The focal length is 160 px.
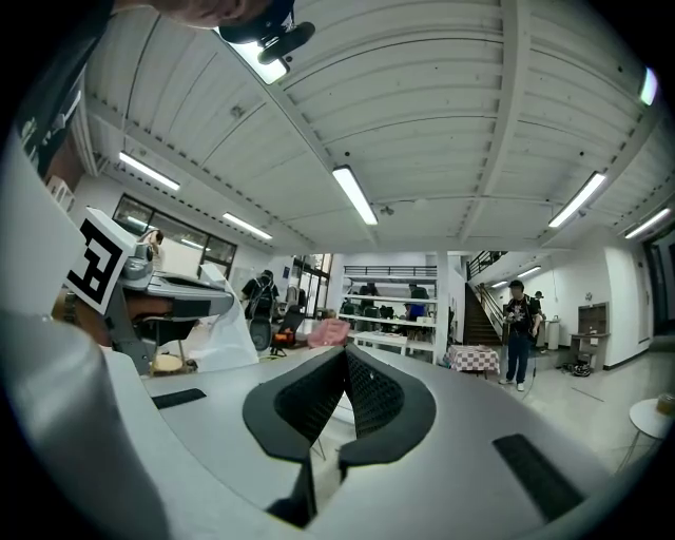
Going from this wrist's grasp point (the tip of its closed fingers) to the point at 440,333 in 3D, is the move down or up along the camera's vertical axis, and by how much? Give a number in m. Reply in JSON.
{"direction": "down", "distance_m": 1.133}

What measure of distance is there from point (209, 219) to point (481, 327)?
8972 millimetres

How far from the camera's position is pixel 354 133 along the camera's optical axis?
1353 millimetres

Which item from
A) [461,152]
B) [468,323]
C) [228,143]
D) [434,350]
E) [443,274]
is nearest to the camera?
[461,152]

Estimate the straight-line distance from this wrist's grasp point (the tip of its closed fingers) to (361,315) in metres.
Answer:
3.214

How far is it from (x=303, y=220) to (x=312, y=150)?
80.81 inches

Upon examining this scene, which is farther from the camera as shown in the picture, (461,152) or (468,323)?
(468,323)

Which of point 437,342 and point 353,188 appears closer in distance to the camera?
point 353,188

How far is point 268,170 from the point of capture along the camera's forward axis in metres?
1.929

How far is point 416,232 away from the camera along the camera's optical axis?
320.2 centimetres

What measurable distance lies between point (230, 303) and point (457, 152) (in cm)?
221.4

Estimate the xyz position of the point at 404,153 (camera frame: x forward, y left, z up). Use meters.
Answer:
(1.499, -0.660, 1.317)

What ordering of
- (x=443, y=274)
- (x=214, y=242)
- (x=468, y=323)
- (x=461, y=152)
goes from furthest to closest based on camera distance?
(x=468, y=323), (x=214, y=242), (x=443, y=274), (x=461, y=152)

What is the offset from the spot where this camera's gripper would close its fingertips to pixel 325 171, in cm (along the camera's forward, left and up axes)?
(154.9, 22.9, 119.4)

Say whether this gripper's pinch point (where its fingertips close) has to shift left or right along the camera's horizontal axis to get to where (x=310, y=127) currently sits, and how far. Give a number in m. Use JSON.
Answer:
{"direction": "left", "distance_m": 0.358}

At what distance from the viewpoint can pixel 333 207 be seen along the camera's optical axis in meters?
2.725

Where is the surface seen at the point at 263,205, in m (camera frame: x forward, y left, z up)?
(2.822, 1.640, 1.292)

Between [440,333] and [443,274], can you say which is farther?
[443,274]

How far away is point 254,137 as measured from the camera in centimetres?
139.1

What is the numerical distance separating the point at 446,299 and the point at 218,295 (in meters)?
3.339

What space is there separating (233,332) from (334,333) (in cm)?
305.1

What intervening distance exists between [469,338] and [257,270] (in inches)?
284.00

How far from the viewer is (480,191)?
1600mm

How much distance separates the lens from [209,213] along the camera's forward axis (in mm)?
3231

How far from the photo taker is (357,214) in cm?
258.8

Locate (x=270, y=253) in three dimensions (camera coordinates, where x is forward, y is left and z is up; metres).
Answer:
(5.326, 2.677, 0.587)

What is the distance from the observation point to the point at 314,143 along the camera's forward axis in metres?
1.405
